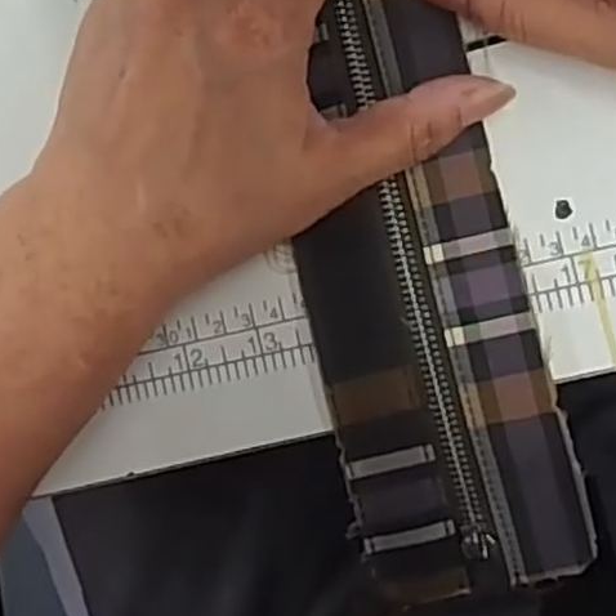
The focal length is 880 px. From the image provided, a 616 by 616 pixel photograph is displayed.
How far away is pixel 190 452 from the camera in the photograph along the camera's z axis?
0.290m

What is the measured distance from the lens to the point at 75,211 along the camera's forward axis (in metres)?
0.243

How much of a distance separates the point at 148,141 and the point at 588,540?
0.589 ft

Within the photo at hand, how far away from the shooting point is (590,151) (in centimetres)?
26.3

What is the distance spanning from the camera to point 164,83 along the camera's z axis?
0.771 ft

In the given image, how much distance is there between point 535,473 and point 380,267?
0.079 m

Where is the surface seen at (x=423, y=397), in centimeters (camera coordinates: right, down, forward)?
(3.6, 2.8, 27.0)

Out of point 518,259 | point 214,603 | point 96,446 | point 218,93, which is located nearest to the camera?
point 218,93

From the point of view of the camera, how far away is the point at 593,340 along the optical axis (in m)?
0.263

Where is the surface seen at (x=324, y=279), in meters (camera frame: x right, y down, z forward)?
(0.005, -0.009, 0.276)

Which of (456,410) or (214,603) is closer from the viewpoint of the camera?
(456,410)

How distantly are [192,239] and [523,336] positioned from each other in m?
0.102

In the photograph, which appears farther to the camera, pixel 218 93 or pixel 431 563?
pixel 431 563

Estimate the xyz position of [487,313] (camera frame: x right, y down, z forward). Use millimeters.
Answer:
(54, 2, 264)

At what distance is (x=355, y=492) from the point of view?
27.7 centimetres

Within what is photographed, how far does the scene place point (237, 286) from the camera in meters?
0.285

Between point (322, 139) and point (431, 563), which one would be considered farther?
point (431, 563)

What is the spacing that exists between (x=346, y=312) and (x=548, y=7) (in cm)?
10.8

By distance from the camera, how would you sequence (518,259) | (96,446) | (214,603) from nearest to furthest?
(518,259) → (96,446) → (214,603)

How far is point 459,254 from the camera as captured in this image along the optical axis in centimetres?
26.7

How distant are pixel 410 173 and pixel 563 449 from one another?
0.315ft

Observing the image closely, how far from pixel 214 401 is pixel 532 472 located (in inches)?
4.07

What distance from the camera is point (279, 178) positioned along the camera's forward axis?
24.6 cm
